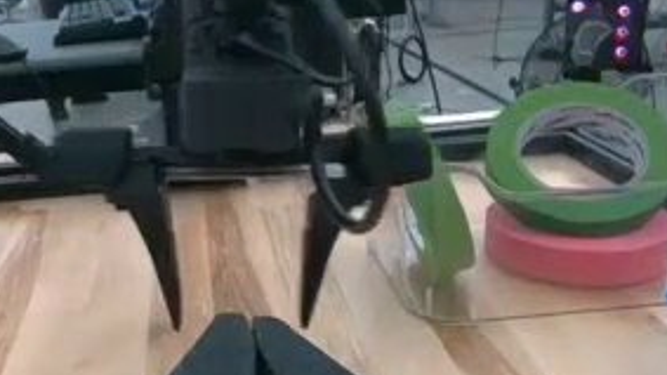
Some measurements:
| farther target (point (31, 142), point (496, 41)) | Point (496, 41) |
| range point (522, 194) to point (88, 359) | 307 mm |
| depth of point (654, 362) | 451 mm |
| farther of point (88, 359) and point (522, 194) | Point (522, 194) |
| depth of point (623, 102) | 579 mm |
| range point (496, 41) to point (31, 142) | 3756 mm |
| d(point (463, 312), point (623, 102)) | 196 mm |
